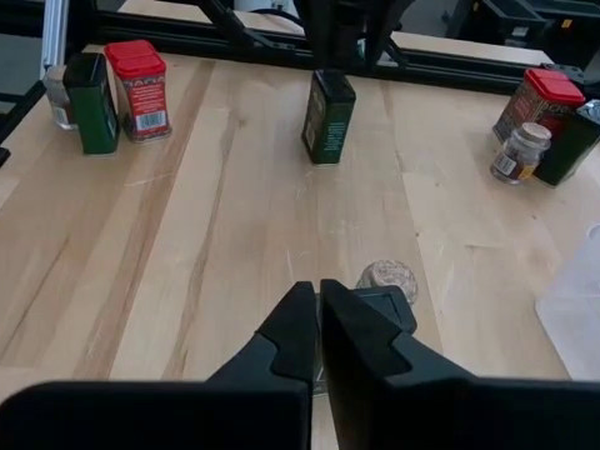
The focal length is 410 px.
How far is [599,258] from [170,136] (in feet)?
1.33

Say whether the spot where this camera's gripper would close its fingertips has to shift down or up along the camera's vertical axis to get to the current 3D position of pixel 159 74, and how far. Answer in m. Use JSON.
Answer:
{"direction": "up", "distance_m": 0.165}

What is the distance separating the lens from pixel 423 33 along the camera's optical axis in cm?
310.0

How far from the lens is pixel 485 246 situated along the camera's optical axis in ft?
1.28

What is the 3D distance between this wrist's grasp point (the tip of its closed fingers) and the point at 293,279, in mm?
226

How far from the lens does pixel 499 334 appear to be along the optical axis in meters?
0.33

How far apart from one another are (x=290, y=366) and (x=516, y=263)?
14.95 inches

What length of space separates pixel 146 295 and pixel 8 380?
0.10m

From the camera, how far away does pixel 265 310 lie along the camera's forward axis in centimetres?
31.0

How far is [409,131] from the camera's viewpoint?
51.2 cm

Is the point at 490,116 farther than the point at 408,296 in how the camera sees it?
Yes

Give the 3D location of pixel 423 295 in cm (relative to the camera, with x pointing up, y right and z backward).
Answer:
(-5.9, 10.1, -34.2)

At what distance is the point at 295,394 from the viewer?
35mm

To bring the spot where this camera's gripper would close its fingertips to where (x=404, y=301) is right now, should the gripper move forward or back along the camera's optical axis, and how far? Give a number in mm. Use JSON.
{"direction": "forward", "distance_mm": 125}

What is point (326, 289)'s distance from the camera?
0.322ft

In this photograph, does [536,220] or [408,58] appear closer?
[536,220]

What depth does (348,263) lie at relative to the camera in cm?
35.4

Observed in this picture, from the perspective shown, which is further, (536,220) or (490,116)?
(490,116)

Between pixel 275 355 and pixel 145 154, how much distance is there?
1.295 ft

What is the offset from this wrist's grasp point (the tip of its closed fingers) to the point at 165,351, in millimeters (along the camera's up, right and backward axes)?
(-69, -98, -166)

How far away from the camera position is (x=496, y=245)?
395 mm

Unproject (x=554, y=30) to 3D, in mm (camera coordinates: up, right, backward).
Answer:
(1013, 1321, -2175)

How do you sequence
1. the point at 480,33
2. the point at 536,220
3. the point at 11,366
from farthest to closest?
the point at 480,33 > the point at 536,220 > the point at 11,366

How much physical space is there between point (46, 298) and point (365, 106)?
42.8 cm

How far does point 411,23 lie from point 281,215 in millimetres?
3368

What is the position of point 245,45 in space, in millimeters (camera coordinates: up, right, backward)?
(254, -78, -569)

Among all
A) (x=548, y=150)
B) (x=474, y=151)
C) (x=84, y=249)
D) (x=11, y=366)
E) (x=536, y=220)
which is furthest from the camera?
(x=474, y=151)
